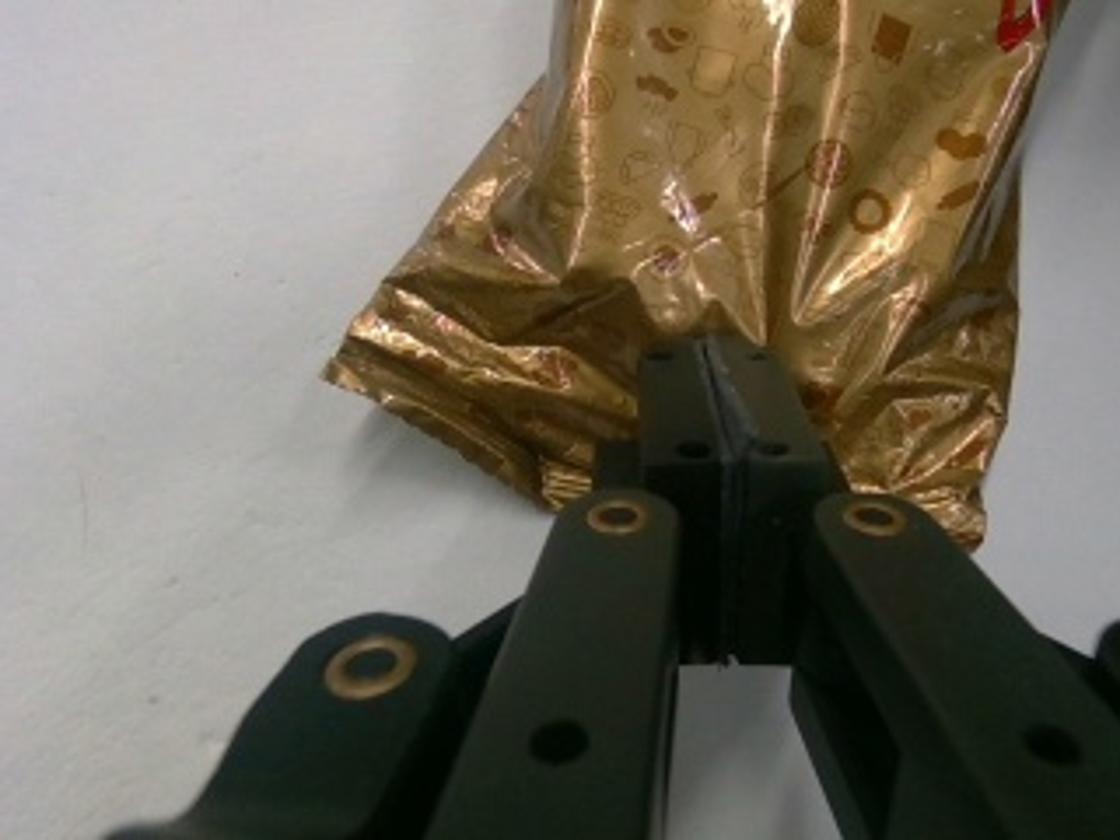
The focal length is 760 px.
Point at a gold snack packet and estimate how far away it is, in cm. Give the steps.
Position in the image: (736, 180)
Edges: (435, 220), (1014, 273)
Span in pixels = sqrt((1014 - 435)^2 + (273 - 220)^2) = 581 px
Actual span: about 7.9 cm
Depth = focal length * actual span / span in pixels = 760 * 7.9 / 581 = 10.3 cm
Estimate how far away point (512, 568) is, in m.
0.106
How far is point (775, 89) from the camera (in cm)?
10.0
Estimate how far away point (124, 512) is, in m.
0.106
